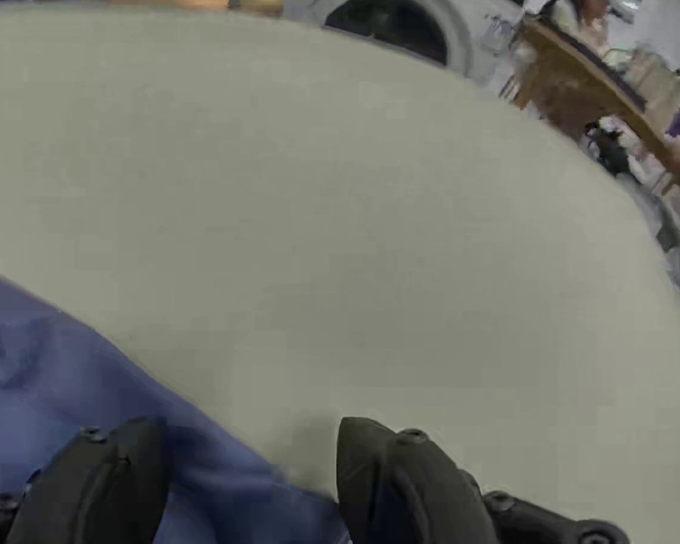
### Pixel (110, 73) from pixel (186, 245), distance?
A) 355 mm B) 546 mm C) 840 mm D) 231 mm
D

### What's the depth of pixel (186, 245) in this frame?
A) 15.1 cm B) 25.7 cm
A

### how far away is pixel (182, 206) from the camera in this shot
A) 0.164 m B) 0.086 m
A

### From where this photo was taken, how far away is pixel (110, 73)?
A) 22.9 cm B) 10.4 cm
A

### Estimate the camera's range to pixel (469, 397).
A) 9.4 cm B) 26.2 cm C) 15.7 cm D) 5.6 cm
C

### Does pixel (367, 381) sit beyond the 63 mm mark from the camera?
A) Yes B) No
A

